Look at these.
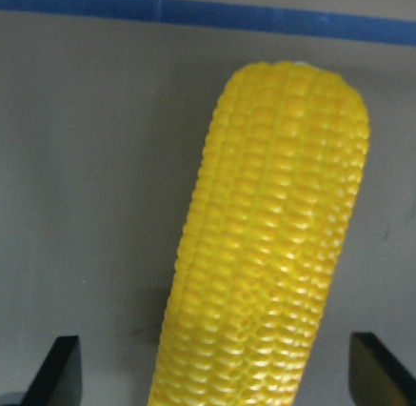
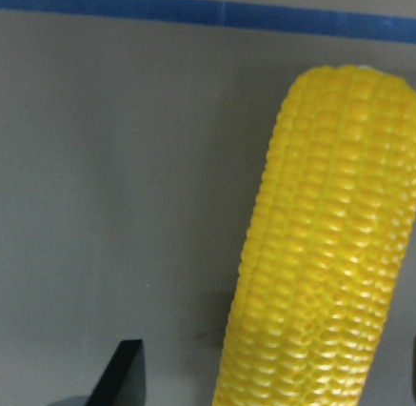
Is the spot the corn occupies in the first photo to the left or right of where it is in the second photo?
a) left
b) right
a)
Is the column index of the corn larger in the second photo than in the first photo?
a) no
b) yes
b)
